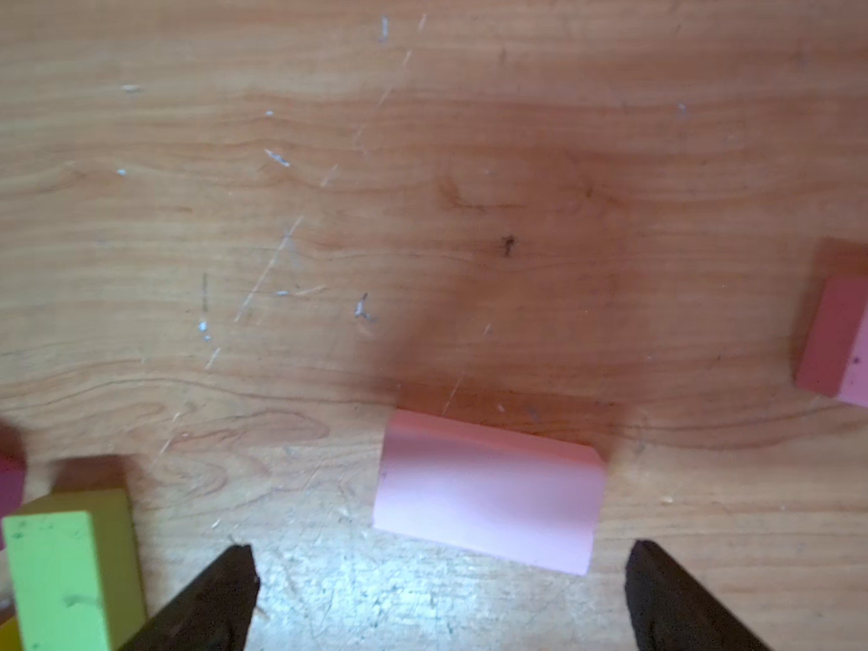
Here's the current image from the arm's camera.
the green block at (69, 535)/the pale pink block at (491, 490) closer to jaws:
the pale pink block
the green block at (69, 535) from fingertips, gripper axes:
left by 11.6 cm, down by 2.3 cm, forward by 2.6 cm
